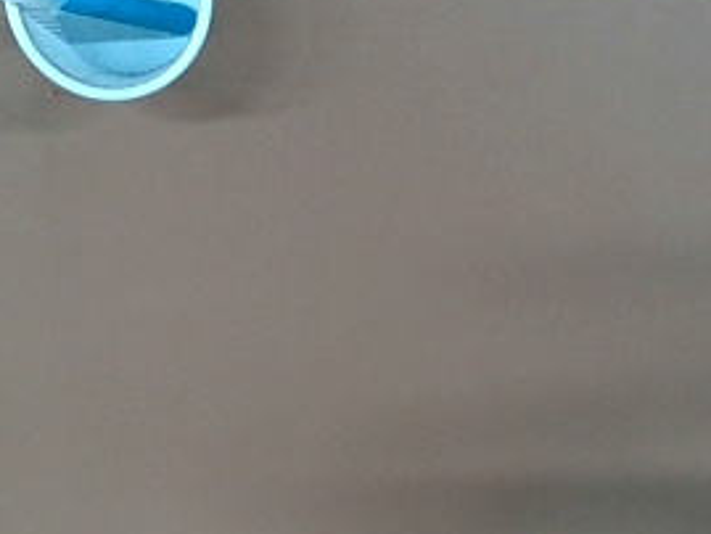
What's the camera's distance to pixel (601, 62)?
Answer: 22.8 inches
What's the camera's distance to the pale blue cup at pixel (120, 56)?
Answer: 21.3 inches
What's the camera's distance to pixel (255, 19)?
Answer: 21.7 inches
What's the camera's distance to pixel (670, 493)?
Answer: 25.5 inches
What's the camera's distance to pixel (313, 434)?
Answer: 24.0 inches
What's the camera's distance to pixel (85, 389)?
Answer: 23.1 inches
